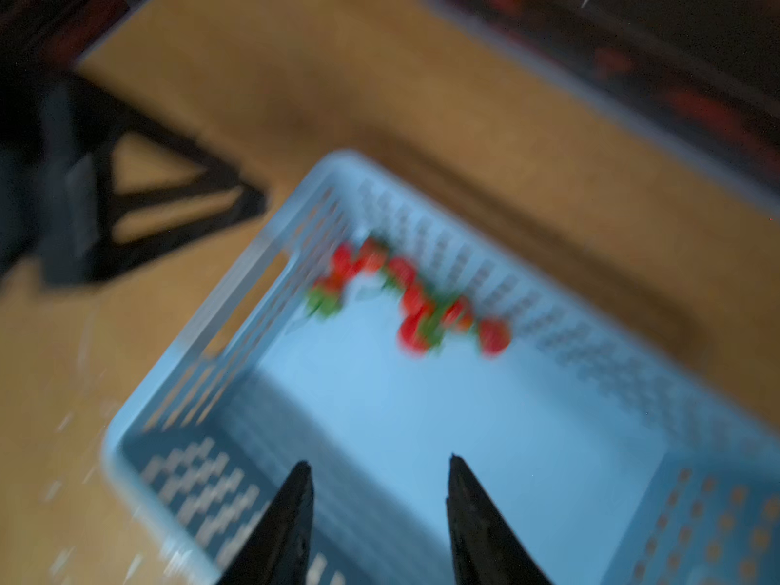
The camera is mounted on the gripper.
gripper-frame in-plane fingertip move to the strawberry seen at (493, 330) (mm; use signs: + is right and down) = 92, 44
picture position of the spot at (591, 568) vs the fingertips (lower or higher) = lower
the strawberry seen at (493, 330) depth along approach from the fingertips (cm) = 14.3
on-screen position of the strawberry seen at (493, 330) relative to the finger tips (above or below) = above
